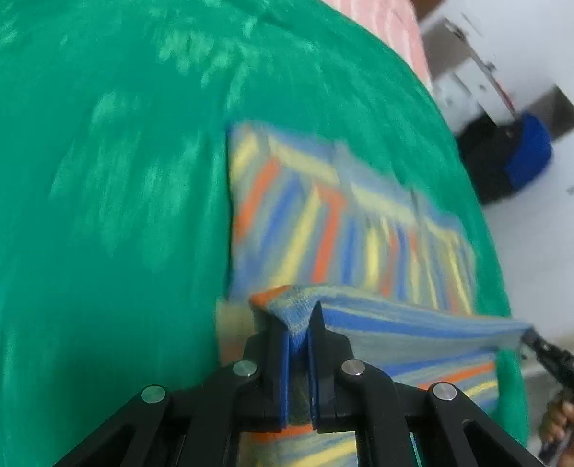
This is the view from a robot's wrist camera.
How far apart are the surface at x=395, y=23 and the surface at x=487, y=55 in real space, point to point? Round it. The estimated distance from the surface at x=487, y=55 to the surface at x=395, y=23 is 42 inches.
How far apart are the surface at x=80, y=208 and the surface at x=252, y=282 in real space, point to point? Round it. The estimated distance from the surface at x=252, y=282 to the surface at x=80, y=208 is 5 inches.
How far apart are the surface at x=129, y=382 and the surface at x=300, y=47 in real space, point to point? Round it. The estimated distance from the surface at x=300, y=47 to the surface at x=129, y=382 is 20 inches.
